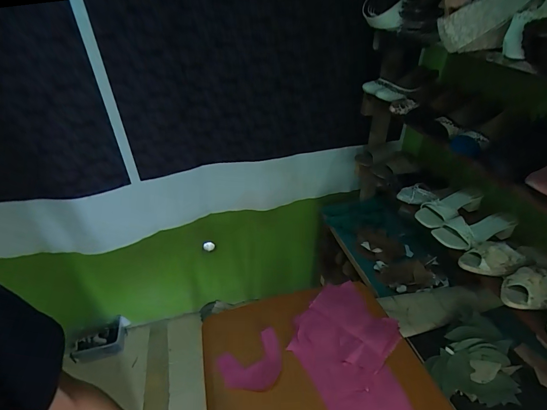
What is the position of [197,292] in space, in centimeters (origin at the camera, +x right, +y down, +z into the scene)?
(-37.3, 43.3, 156.9)

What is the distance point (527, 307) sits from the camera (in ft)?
2.062

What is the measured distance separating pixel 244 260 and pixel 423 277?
0.793 metres

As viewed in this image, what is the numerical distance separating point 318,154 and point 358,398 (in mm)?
801

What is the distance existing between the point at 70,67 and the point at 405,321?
1.190m

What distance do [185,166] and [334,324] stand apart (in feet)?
2.409

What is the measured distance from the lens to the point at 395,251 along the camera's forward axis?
1090 millimetres

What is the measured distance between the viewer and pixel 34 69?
2.975ft

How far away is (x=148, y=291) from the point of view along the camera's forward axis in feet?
4.899

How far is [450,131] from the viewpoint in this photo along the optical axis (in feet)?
2.467

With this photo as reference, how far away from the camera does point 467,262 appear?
2.355ft

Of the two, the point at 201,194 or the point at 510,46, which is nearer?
the point at 510,46

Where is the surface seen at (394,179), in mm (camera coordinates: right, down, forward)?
(407, -87, 1038)

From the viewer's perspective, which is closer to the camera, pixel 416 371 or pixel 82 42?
pixel 416 371

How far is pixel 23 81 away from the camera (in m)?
0.915

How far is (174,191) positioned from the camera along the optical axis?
116.1cm

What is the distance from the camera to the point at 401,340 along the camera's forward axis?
2.459ft

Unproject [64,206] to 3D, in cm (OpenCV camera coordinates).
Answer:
(-70.8, 0.4, 109.7)

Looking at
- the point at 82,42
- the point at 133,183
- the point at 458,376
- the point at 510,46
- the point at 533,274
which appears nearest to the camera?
the point at 510,46

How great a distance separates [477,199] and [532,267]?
0.825 ft

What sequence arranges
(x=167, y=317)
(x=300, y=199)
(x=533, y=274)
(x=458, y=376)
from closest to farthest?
(x=533, y=274), (x=458, y=376), (x=300, y=199), (x=167, y=317)

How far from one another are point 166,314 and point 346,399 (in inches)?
46.74

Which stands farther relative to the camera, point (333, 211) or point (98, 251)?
point (333, 211)
